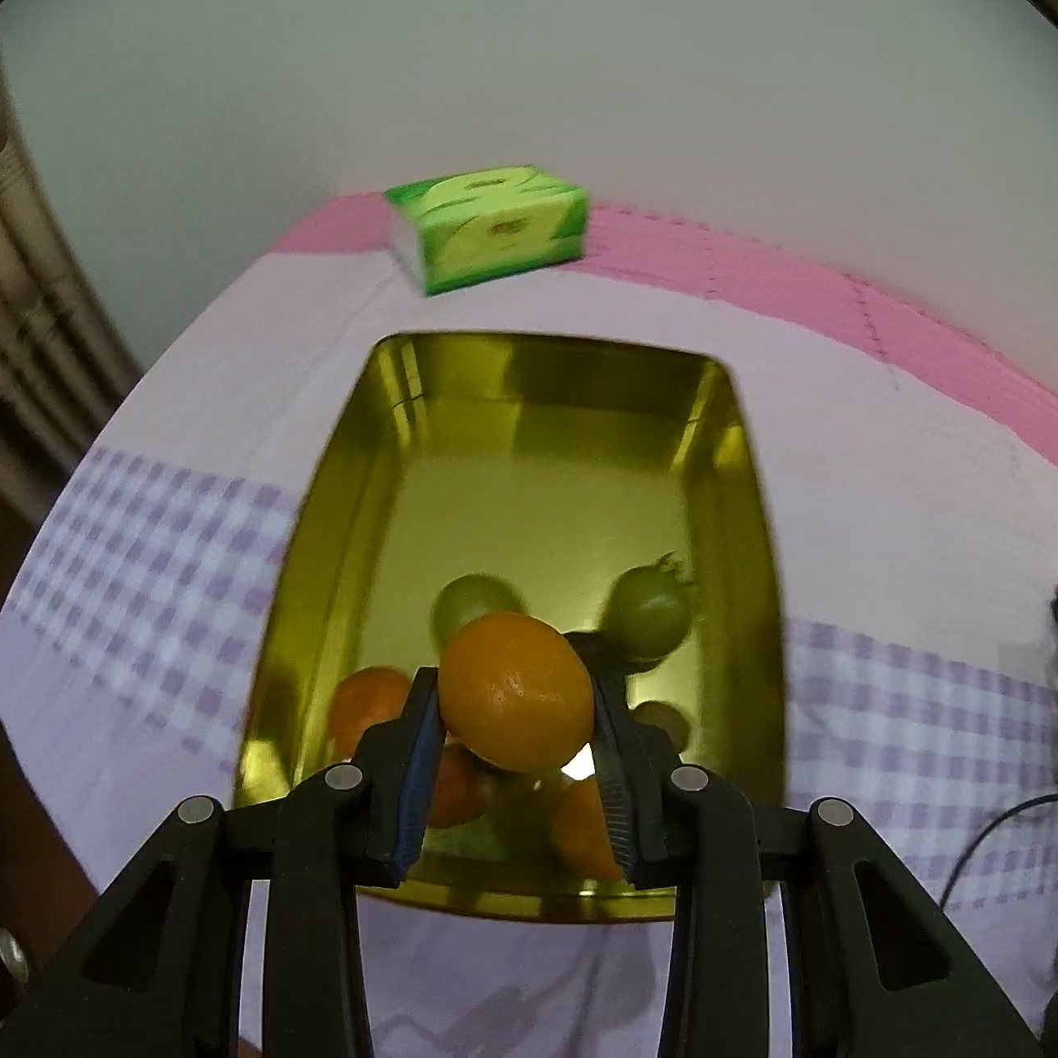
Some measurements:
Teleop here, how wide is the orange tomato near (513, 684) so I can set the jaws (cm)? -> 3.3 centimetres
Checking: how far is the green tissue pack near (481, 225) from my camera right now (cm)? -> 28.9 centimetres
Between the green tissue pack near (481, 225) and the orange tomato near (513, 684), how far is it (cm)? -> 31.1 centimetres
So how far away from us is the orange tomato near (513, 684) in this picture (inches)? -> 4.0 inches
